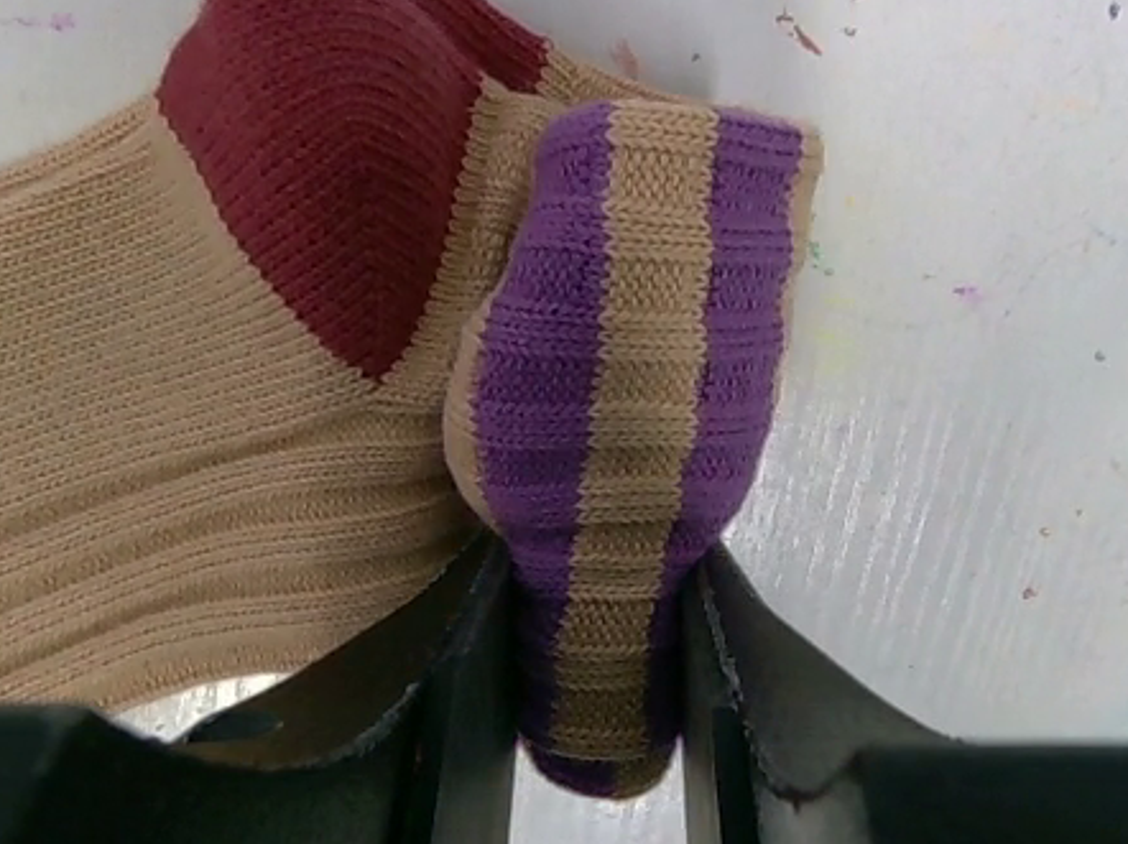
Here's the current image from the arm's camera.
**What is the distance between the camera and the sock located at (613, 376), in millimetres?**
Roughly 111 millimetres.

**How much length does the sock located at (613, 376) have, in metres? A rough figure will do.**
Around 0.08 metres long.

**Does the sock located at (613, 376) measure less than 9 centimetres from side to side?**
Yes

